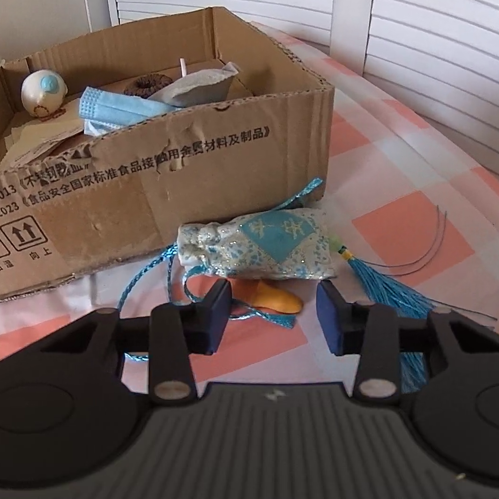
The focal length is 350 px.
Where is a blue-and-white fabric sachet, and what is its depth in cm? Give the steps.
Pixel: (265, 249)
Edges: (176, 244), (331, 244)
Apparent size = 331 − 176 = 155 px
Actual size ≈ 7.5 cm
Depth = focal length × actual size ÷ apparent size = 350 × 7.5 ÷ 155 = 16.9 cm
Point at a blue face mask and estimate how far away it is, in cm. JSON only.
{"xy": [114, 112], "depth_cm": 17.3}
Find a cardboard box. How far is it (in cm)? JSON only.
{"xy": [114, 189], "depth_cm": 14.4}
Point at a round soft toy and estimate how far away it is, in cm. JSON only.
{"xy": [42, 94], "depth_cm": 24.8}
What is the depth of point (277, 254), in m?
0.160
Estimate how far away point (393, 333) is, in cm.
8.0
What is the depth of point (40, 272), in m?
0.155
